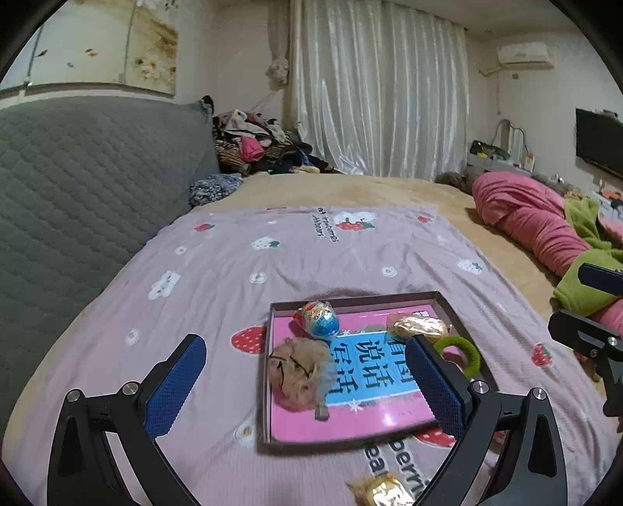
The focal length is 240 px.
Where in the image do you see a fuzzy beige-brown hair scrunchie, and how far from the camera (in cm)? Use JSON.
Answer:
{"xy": [300, 370], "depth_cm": 26.6}

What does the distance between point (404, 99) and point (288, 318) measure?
273.4 cm

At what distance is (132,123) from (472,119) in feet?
11.246

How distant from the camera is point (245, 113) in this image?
5.375 feet

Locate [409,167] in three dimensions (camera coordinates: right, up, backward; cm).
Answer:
(115.6, 113.4, -241.5)

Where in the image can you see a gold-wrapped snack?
(384, 492)

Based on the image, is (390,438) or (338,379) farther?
(338,379)

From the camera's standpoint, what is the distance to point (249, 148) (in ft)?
4.806

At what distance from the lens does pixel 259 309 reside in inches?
16.03

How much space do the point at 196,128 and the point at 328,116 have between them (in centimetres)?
143.1

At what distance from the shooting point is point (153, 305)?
0.396m

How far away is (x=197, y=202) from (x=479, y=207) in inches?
49.12

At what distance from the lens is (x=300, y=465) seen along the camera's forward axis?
0.197 metres

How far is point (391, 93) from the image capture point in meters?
1.974

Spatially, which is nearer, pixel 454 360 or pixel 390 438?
pixel 390 438

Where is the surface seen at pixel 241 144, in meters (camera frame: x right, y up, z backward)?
(-0.463, 0.858, -1.498)

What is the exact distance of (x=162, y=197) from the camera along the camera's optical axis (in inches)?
31.84

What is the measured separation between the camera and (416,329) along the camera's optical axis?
0.331 metres

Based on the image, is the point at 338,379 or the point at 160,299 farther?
the point at 160,299
